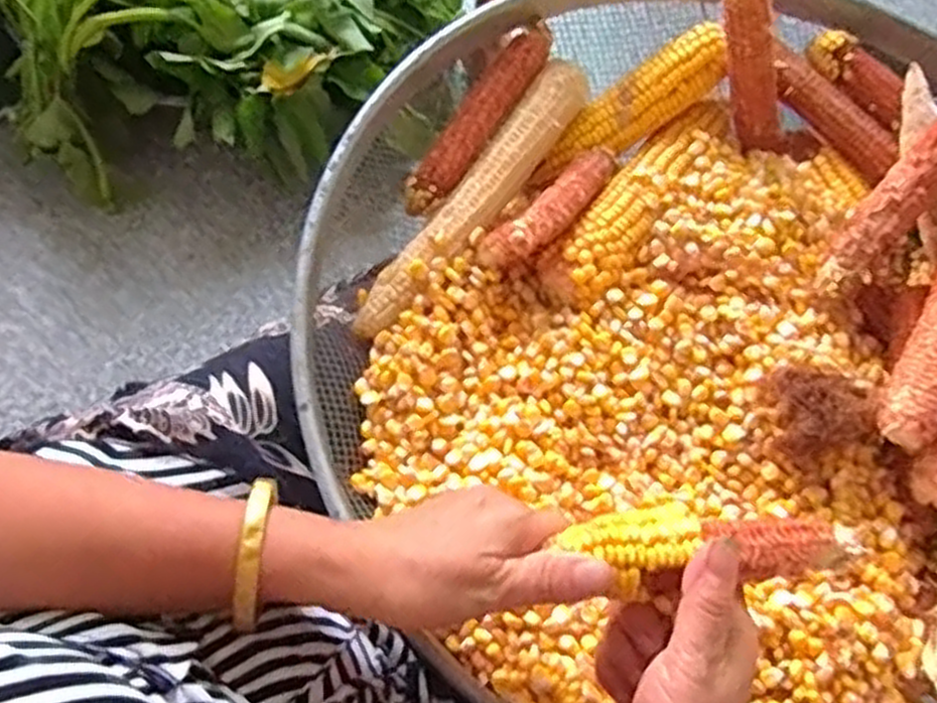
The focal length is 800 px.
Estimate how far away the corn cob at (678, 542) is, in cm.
35.6
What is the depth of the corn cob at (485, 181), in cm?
51.3
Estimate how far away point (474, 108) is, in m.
0.504
